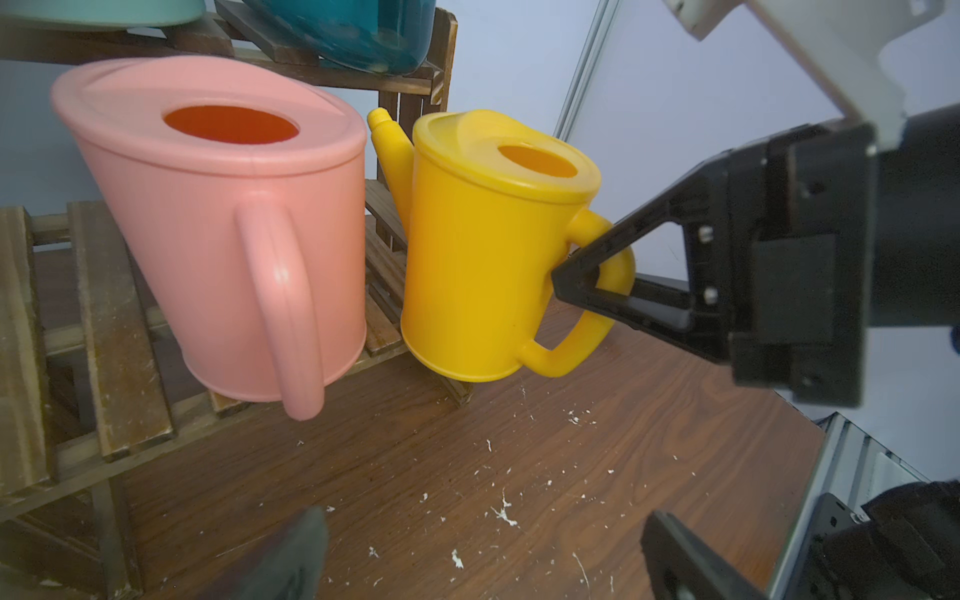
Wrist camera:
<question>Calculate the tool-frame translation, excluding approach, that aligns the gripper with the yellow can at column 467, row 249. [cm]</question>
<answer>0.6 cm to the left, 4.4 cm up.</answer>
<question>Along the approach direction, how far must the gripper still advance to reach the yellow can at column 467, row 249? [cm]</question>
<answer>10.1 cm.</answer>
